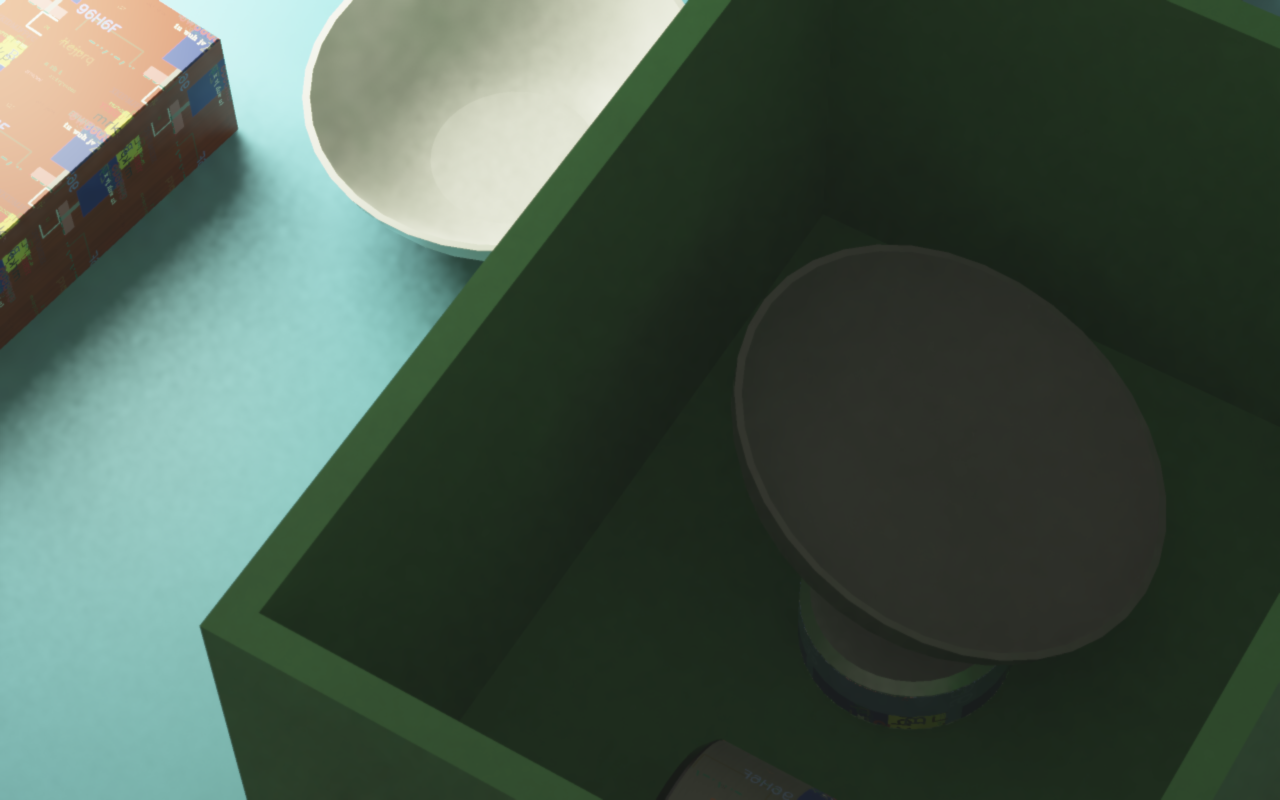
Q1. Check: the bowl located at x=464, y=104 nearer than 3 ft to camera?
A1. no

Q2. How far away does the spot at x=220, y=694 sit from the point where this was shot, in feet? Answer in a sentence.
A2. The z-distance from the camera to the spot at x=220, y=694 is 3.4 ft.

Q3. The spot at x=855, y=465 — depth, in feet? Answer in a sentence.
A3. The camera is separated from the spot at x=855, y=465 by 4.0 ft.

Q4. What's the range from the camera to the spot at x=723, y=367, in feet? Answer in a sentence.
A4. Seen from the camera, the spot at x=723, y=367 lies at a depth of 4.3 ft.

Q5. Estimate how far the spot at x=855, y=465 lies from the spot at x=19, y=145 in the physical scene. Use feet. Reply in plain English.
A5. Straight-line distance, the spot at x=19, y=145 to the spot at x=855, y=465: 1.2 ft.

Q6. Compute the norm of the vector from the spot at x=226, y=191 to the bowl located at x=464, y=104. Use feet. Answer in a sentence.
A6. Taking depth into account, the spot at x=226, y=191 and the bowl located at x=464, y=104 are 0.4 ft apart.

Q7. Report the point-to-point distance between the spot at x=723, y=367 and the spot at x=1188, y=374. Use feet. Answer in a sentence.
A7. In the real scene, the spot at x=723, y=367 and the spot at x=1188, y=374 are separated by 0.6 ft, point to point.

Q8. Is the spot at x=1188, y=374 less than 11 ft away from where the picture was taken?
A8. yes

